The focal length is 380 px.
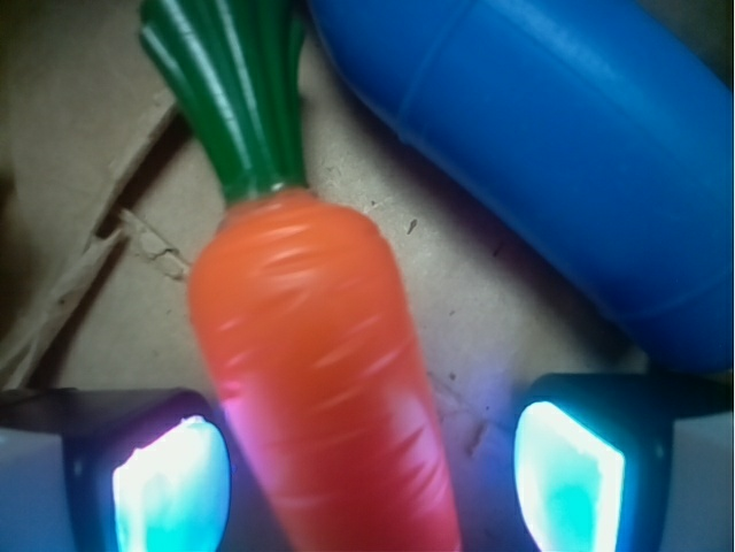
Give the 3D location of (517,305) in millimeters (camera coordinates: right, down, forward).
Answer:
(29, 4, 65)

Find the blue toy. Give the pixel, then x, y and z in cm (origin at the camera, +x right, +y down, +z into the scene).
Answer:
(540, 150), at (2.3, -1.6, 4.5)

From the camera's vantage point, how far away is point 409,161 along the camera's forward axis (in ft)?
0.222

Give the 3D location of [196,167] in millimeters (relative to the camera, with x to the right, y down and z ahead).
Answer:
(-28, -21, 69)

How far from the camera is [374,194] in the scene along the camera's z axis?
0.068 m

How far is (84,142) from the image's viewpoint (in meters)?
0.068

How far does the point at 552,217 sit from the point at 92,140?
0.080 meters

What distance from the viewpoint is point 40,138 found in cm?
6.9

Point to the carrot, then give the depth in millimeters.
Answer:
(316,380), 42 millimeters

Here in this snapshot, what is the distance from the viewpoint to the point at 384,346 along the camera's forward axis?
4.3 cm

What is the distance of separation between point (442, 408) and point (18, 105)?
0.103 metres

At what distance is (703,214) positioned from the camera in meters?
0.040

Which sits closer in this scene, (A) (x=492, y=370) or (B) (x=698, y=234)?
(B) (x=698, y=234)

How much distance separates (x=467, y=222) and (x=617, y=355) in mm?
35

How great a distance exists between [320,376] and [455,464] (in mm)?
38

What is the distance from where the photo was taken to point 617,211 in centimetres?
4.4

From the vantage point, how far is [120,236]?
6.7 centimetres

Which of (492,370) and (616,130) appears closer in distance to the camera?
(616,130)
